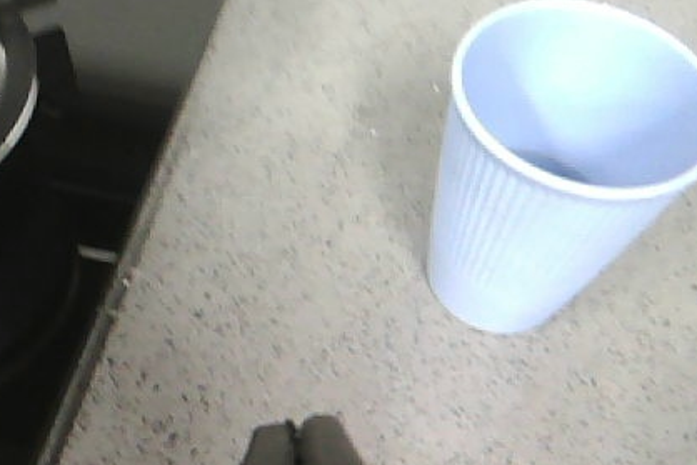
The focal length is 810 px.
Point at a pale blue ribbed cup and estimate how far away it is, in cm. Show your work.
Location: (586, 115)
Edges: (429, 249), (662, 32)
Size in pixels = sqrt((662 - 429)**2 + (249 - 32)**2) = 318 px
Actual size ~ 10.8 cm
Distance = focal length * actual size / size in pixels = 810 * 10.8 / 318 = 27.5 cm
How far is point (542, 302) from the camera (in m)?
0.297
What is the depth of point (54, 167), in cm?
34.8
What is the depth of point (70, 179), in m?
0.346
